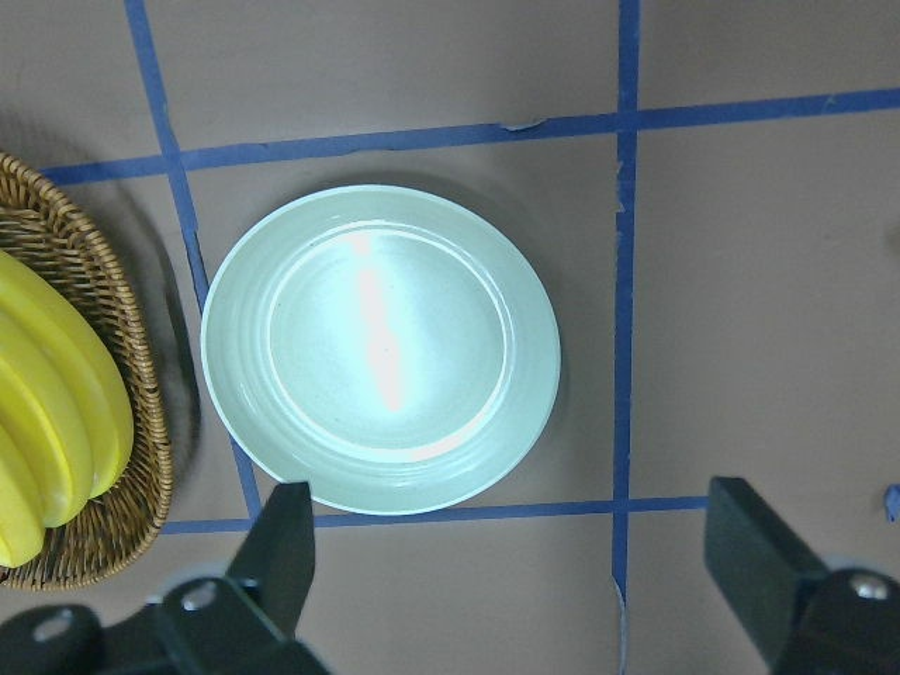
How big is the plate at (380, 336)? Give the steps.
Actual size ≈ 19.5 cm
Edge pixels: (201, 350), (558, 350)
Size in pixels = 558 - 201 = 357 px
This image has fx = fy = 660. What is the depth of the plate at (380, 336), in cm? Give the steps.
Depth = focal length * actual size / size in pixels = 660 * 19.5 / 357 = 36.1 cm
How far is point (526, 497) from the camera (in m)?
0.422
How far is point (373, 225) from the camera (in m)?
0.346
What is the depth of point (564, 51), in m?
0.322
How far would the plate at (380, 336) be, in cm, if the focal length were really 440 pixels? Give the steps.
Depth = focal length * actual size / size in pixels = 440 * 19.5 / 357 = 24.0 cm
